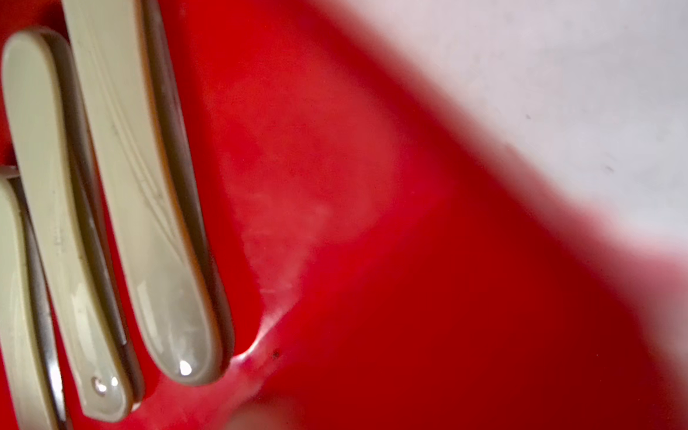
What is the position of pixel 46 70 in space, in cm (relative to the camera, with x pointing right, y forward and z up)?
(-7.7, 8.8, 3.5)

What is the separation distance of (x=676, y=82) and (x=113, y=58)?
14.0 cm

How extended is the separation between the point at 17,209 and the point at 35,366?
53 millimetres

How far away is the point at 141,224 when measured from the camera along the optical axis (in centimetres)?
9.4

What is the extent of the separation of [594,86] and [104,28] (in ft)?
0.422

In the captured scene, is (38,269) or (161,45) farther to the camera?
(38,269)

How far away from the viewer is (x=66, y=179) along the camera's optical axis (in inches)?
3.70

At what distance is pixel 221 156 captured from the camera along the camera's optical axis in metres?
0.100

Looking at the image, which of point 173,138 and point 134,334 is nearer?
point 173,138

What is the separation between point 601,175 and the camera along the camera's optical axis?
0.414ft

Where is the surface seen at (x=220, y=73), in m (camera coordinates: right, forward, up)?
(-0.031, 0.095, 0.033)

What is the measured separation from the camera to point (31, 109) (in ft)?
0.302

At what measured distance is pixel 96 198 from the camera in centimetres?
9.6

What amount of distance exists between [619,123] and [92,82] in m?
0.139

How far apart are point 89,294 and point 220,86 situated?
67mm

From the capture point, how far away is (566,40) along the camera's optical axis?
0.122 m

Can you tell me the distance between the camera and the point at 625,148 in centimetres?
12.4

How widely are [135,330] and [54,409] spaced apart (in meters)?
0.047

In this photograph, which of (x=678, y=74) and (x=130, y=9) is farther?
(x=678, y=74)

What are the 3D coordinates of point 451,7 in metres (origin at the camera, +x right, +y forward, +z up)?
(0.030, 0.125, 0.057)

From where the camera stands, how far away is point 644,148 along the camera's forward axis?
12.2 centimetres
